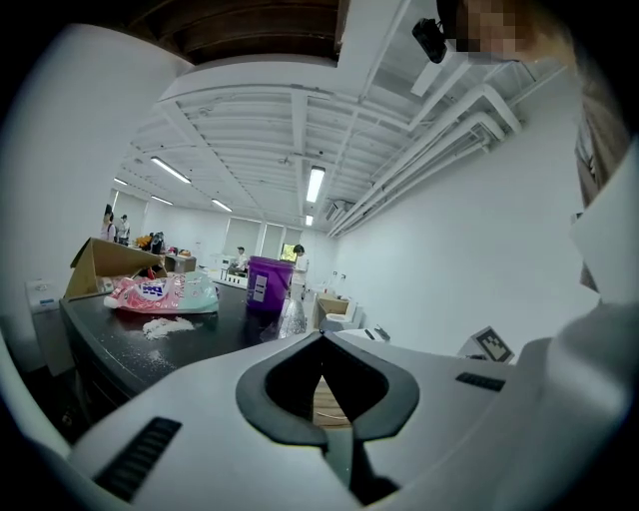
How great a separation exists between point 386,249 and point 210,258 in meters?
4.505

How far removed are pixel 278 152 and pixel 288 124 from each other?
520 millimetres

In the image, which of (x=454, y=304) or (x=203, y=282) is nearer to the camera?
(x=203, y=282)

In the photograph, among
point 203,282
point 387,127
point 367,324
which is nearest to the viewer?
point 203,282

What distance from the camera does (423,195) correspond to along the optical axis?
156.7 cm

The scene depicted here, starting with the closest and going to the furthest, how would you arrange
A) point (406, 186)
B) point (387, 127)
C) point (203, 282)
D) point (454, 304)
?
point (203, 282)
point (454, 304)
point (387, 127)
point (406, 186)

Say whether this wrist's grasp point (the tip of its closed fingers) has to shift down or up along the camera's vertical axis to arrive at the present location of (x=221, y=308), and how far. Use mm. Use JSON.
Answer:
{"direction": "down", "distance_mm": 92}

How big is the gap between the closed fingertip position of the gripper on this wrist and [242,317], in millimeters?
348

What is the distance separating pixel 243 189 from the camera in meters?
3.501

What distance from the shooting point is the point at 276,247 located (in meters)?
4.142

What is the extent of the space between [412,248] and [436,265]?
451 mm

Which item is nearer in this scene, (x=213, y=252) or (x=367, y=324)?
(x=367, y=324)

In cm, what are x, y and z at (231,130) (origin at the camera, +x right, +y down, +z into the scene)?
(-122.6, -179.2, 156.1)

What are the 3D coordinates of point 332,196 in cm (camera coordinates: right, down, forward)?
(31.3, -138.8, 322.5)

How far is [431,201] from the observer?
1.434 metres

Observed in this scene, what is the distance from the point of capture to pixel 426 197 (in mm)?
1511

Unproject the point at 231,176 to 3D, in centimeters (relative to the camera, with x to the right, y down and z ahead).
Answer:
(-194.0, -181.8, 283.4)

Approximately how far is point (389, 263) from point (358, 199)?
1716 millimetres

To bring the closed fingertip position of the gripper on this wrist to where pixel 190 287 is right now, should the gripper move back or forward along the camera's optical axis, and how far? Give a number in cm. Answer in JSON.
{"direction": "forward", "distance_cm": 19.6}

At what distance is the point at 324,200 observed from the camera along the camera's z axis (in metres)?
3.468

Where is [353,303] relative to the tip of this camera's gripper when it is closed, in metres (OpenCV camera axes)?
(0.612, 0.761, 2.472)

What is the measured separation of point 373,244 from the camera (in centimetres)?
271.5

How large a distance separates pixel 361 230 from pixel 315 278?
191.4cm

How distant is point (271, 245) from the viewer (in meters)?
4.123

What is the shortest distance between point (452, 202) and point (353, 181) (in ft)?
5.729

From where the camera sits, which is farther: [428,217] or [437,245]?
[428,217]

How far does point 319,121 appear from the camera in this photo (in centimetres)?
138.1
